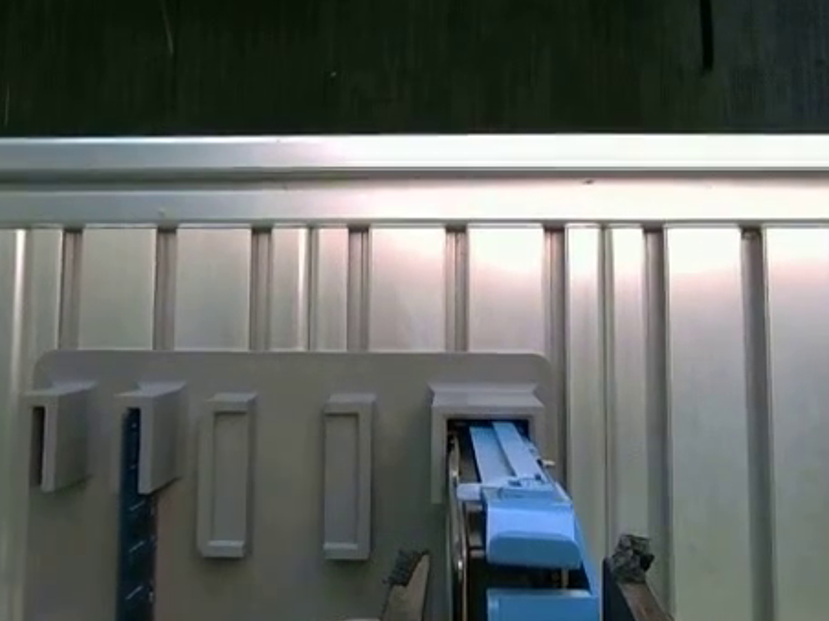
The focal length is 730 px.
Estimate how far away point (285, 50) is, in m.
1.109
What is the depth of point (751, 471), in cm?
28.4
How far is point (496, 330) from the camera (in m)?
0.289
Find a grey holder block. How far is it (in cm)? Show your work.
Position in the image: (347, 490)
Endpoints: (345, 559), (349, 395)
Size in pixels = sqrt((349 - 345)**2 + (559 - 395)**2) = 164 px
Real size ~ 6.1 cm
Depth = focal length * real size / size in pixels = 730 * 6.1 / 164 = 27.2 cm
